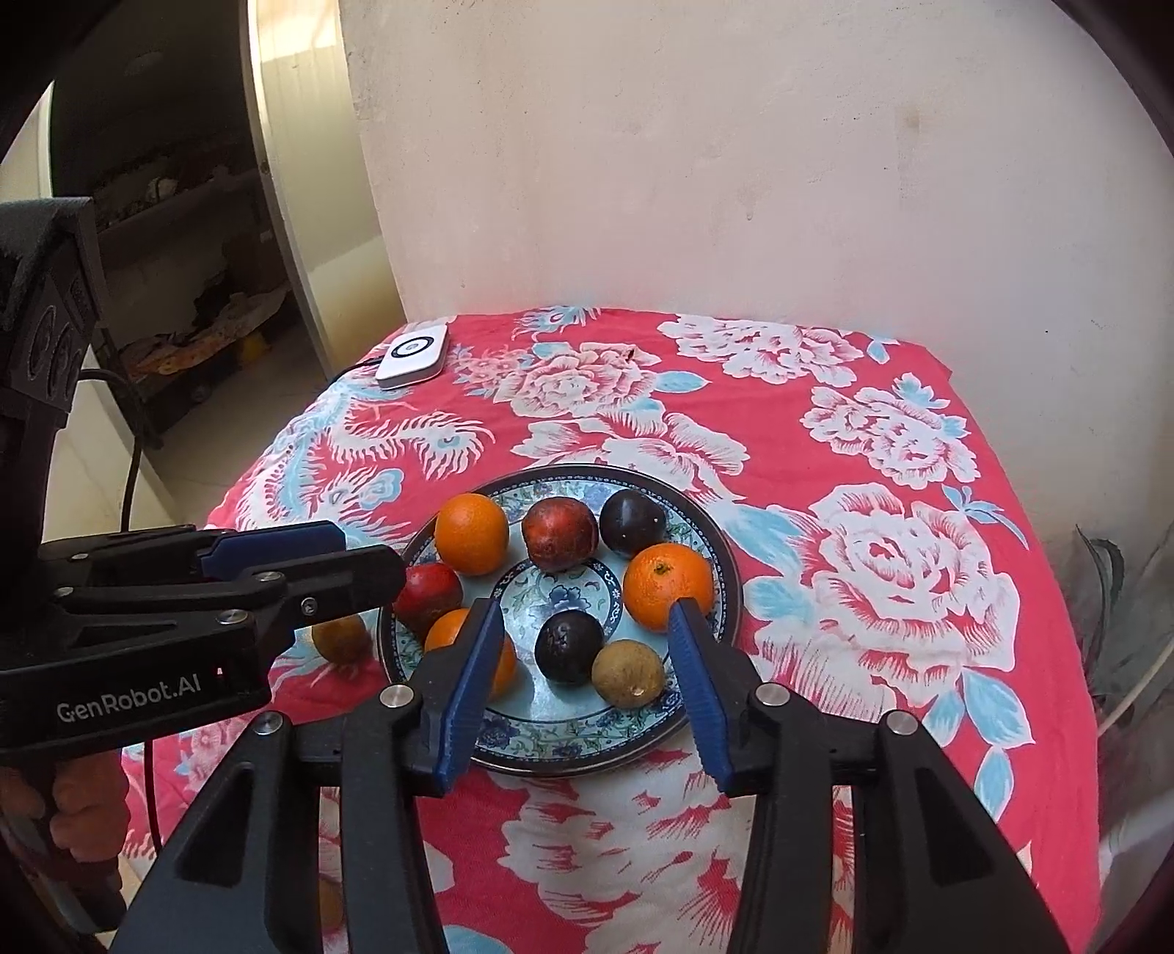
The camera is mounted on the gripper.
Horizontal direction for moving the brown fruit at x=340, y=641 to the bruised red fruit at x=560, y=531? (left/right)
Right
Could you work out how the black fruit at x=569, y=643 must move to reach the bruised red fruit at x=560, y=531, in terms of the camera's left/right, up/down and forward/back?
Left by 5 millimetres, up by 36 millimetres and forward by 31 millimetres
Image-space vertical direction needed to move the fruit plate at x=544, y=726 onto the bruised red fruit at x=560, y=531: up or down?
Up
